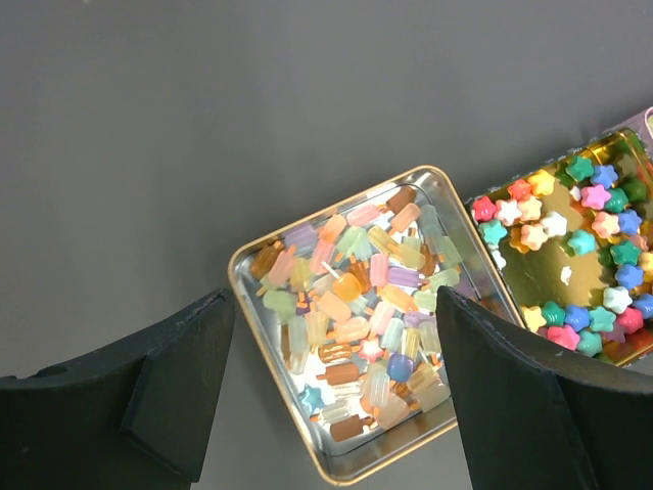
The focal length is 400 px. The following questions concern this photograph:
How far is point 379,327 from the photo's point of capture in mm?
341

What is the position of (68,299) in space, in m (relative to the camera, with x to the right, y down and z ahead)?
(-0.209, 0.044, 0.323)

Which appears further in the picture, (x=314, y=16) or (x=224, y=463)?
(x=314, y=16)

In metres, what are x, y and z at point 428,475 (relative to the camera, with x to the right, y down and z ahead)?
(0.086, 0.193, 0.330)

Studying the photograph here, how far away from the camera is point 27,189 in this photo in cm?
33.2

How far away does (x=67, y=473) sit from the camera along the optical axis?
0.063 m

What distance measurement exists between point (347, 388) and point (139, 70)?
0.332 m

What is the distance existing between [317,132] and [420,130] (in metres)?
0.097

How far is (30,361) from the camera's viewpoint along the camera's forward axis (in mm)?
314

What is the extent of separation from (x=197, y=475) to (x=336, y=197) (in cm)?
27.2

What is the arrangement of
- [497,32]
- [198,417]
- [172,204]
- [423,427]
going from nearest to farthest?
[198,417]
[423,427]
[172,204]
[497,32]

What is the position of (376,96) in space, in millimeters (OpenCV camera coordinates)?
(47, -139, 374)

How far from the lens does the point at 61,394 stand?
0.057 m

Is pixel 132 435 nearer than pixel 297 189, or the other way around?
pixel 132 435

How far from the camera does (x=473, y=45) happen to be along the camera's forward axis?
15.42 inches

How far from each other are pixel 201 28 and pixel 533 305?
15.47 inches

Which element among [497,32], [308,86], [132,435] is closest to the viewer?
[132,435]

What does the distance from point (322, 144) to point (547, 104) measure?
230 mm

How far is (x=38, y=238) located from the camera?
0.327 metres

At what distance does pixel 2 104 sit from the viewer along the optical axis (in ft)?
1.114

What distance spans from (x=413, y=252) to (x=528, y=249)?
4.31 inches

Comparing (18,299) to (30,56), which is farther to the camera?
(30,56)

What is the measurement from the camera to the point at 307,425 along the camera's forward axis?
1.047ft
